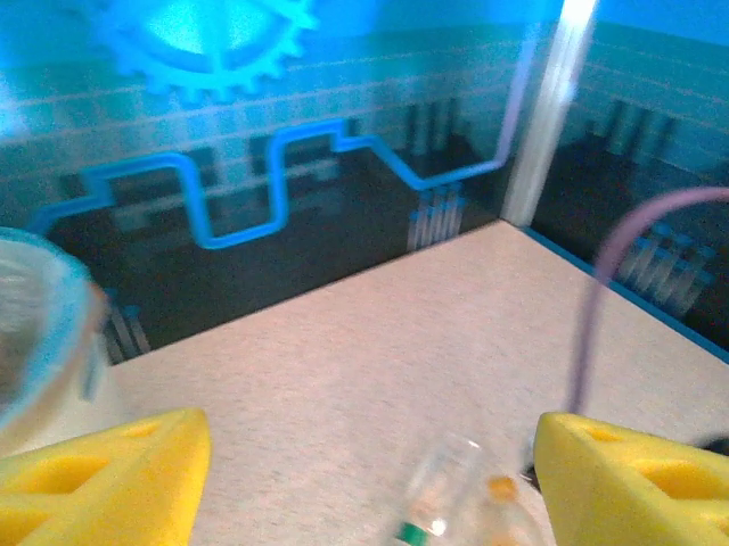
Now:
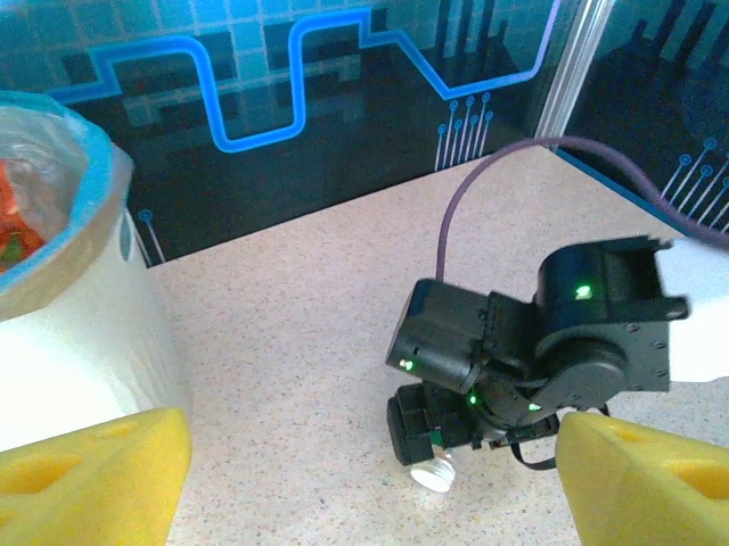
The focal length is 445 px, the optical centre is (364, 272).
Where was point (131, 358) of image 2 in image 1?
hidden
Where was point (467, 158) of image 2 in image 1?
[440, 240]
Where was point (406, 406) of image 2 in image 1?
moved
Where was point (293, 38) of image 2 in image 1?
[273, 148]
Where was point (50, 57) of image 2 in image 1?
[47, 179]
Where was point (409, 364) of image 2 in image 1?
moved
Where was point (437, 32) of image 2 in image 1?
[408, 134]
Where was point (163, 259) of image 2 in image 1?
[147, 349]
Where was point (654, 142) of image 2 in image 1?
[611, 225]
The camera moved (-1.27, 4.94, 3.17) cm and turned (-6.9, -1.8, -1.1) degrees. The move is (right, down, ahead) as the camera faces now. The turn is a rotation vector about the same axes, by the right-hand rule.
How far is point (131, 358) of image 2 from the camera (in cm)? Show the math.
In image 1: hidden, so can't triangulate
Estimated depth ~ 34.8 cm
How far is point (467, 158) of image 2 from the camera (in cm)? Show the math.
In image 1: (440, 240)
Lens distortion: small
Corrected for the turn = (440, 240) rotated by (6.9, 1.8, 1.1) degrees = (457, 187)
Disparity in y = 187 - 158 = 29 px
Pixels from centre = 187 - 272 = -85 px
Depth = (focal length * move down - pixels from centre * move ahead) / disparity = (445 * 4.94 - (-85) * 3.17) / 29 = (2198.3 - (-269.45)) / 29 = 2467.75 / 29 = 85.1 cm
